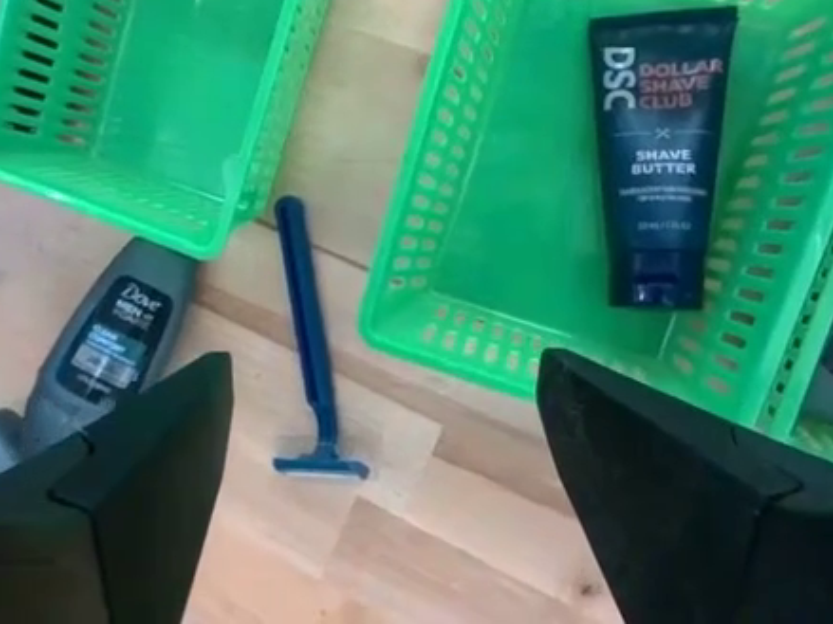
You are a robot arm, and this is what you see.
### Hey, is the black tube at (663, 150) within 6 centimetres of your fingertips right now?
No

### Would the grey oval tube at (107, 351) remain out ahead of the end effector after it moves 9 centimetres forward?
Yes

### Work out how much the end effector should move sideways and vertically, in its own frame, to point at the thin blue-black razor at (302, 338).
2.7 centimetres to the left, 5.5 centimetres down

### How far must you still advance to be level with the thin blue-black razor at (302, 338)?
13.3 centimetres

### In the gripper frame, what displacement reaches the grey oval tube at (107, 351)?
10.5 centimetres to the left, 5.8 centimetres down, 12.6 centimetres forward

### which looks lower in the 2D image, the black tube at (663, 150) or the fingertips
The fingertips

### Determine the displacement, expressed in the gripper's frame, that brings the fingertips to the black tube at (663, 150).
9.3 centimetres to the right, 2.6 centimetres up, 10.5 centimetres forward

